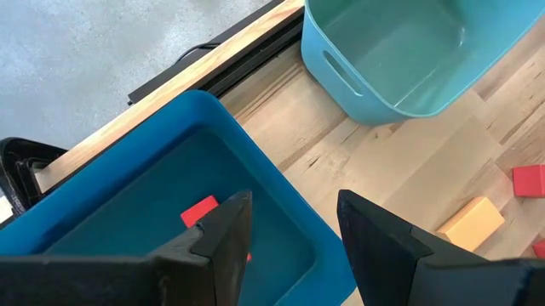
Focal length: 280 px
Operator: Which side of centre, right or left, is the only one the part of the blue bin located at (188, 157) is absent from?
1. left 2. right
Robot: 2.
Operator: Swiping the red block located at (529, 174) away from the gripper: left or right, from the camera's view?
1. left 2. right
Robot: 2.
